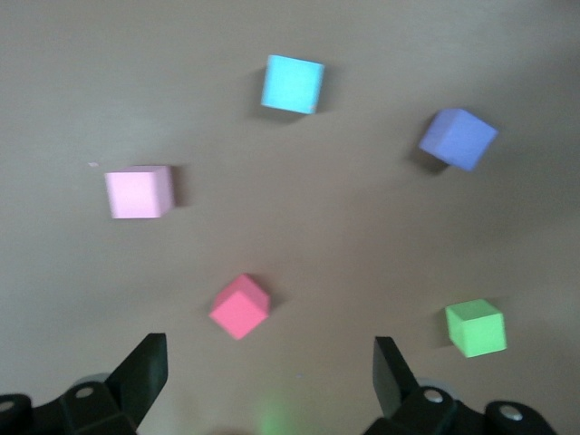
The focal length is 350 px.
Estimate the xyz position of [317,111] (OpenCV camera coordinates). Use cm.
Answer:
(3.5, -15.4, 49.0)

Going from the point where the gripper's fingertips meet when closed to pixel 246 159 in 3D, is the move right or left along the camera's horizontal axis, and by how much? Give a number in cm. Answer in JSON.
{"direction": "left", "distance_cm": 5.6}

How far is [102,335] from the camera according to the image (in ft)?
1.929

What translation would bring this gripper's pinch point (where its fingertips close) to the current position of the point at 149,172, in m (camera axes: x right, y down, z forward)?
(-0.175, -0.125, 0.287)

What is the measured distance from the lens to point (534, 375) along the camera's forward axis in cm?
62.5

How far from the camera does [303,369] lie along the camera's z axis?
0.613 meters

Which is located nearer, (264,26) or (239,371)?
(264,26)

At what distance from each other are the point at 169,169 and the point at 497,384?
2.208ft

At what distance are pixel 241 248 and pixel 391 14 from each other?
15.25 inches

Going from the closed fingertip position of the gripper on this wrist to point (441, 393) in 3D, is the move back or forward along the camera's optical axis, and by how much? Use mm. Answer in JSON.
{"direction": "back", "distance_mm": 61}

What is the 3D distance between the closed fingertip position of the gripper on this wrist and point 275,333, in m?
0.446

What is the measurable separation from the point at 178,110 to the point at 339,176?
246 mm

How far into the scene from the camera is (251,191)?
0.521 m

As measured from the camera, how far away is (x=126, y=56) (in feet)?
1.527

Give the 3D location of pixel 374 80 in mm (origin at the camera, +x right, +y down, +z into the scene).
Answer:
(112, -194, 480)

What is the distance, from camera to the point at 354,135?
1.641 feet

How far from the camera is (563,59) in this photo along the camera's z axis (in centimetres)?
47.6

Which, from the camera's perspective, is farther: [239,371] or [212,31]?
[239,371]

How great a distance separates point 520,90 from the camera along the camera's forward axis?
1.595ft

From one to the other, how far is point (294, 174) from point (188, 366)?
0.382m

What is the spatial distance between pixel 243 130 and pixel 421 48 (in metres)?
0.266

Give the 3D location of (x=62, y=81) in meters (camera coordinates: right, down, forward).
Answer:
(-0.312, -0.191, 0.473)

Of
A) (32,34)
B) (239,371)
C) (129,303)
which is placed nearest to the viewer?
(32,34)

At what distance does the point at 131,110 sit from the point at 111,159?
0.257 ft

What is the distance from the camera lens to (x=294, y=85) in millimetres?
424

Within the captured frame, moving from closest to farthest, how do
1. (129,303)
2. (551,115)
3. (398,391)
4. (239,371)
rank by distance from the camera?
(398,391) < (551,115) < (129,303) < (239,371)

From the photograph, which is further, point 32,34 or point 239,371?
point 239,371
